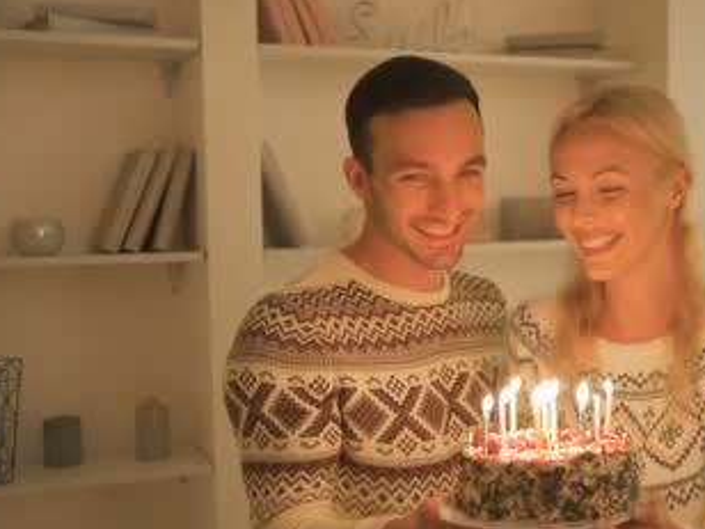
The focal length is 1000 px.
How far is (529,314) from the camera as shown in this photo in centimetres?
150

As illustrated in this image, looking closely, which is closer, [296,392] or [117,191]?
[296,392]

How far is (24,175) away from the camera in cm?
256

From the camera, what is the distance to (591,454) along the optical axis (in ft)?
3.74

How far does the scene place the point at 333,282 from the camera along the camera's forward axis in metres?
1.35

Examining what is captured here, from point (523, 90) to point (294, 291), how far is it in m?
1.87

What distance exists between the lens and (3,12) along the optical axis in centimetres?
253

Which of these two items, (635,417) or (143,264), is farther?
(143,264)

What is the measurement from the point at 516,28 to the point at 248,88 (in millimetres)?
1005

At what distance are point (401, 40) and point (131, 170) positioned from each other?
86cm

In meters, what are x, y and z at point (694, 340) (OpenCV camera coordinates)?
(0.48, 0.11, 1.36)

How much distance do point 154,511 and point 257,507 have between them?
4.81 ft

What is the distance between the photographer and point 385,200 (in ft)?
4.44

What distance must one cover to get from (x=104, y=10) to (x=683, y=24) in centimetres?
157

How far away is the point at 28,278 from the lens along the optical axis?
257 cm

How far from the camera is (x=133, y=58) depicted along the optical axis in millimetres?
2581

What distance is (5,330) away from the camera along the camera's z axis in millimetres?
2551

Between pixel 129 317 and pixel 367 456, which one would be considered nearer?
pixel 367 456

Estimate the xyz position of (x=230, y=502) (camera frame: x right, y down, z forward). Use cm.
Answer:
(-28, 56, 238)

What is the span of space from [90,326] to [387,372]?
4.86 feet

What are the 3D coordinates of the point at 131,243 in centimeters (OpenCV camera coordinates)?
(-51, -5, 243)
